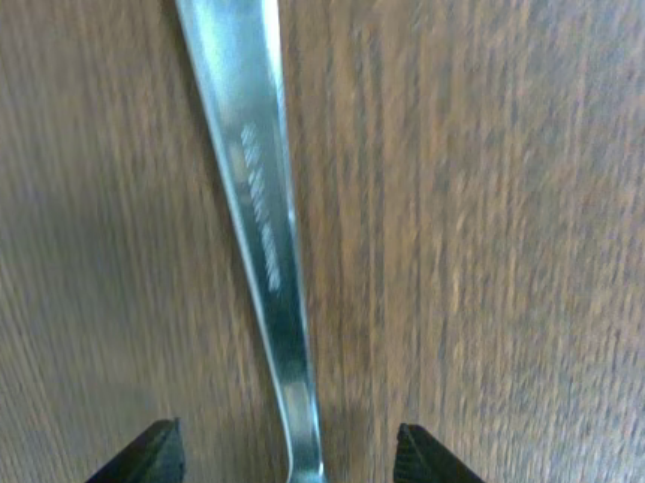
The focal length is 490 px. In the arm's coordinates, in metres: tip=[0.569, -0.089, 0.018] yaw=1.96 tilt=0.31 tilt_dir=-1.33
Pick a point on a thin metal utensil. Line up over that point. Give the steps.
Thin metal utensil: at (231, 27)
Spot straight below the gripper: (304, 399)
Offset right in the image ≈ -0.016 m
Offset up in the image ≈ 0.075 m
Image right, in the arm's axes = (cos(yaw), sin(yaw)) = (cos(1.96), sin(1.96)) = (-0.379, 0.925)
Image up, in the arm's axes = (-sin(yaw), cos(yaw)) = (-0.925, -0.379)
Move = offset right × image right + offset up × image up = -0.016 × (-0.379, 0.925) + 0.075 × (-0.925, -0.379) = (-0.063, -0.043) m
Target = tip + move = (0.569, -0.089) + (-0.063, -0.043) = (0.506, -0.132) m
Distance to move = √((-0.063)² + (-0.043)²) = 0.076 m
Lined up before the move (within 0.02 m)? 0.076 ≥ 0.02, so no
